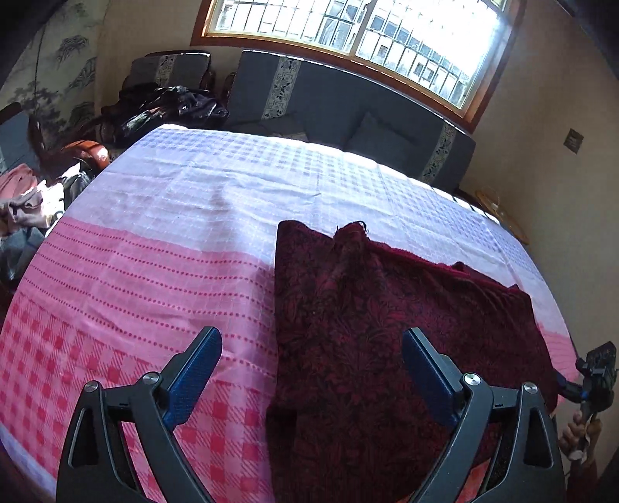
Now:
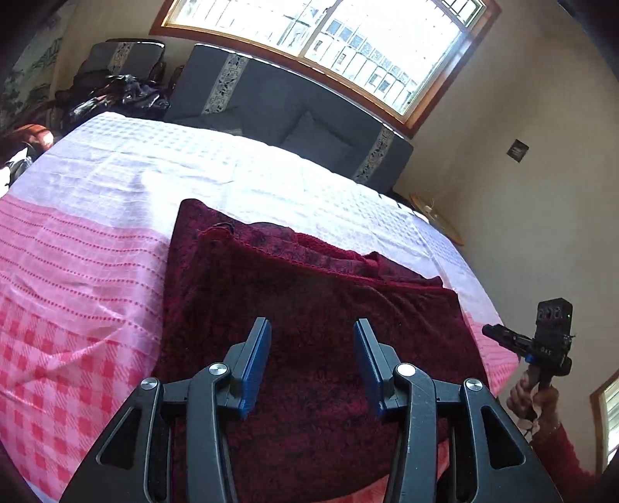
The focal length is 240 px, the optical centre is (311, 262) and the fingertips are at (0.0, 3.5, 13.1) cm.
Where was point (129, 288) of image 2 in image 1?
[235, 322]
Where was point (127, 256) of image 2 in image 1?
[225, 284]
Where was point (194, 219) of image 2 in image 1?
[299, 245]
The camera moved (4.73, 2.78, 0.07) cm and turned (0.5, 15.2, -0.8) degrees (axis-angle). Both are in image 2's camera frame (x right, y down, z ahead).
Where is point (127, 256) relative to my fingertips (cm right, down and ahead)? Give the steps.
Match in image 1: (225, 284)
Lens distortion: too large to triangulate
Depth by eye ≈ 18.7 cm
Right of the camera ≈ -18.2 cm
Down from the camera ≈ -0.6 cm
From the fingertips = (right, down, depth) − fingertips = (-18.2, -0.6, 18.7) − (0.0, 3.5, 13.1) = (-18.2, -4.1, 5.6) cm
If I closed now, would that point be between the fingertips? no
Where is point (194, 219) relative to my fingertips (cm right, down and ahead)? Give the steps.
Match in image 1: (299, 245)
Lens distortion: too large to triangulate
Depth by eye ≈ 22.9 cm
Right of the camera ≈ -12.3 cm
Down from the camera ≈ -4.5 cm
From the fingertips = (right, down, depth) − fingertips = (-12.3, -4.5, 22.9) − (0.0, 3.5, 13.1) = (-12.3, -8.0, 9.8) cm
If I closed now, would that point be between the fingertips? no
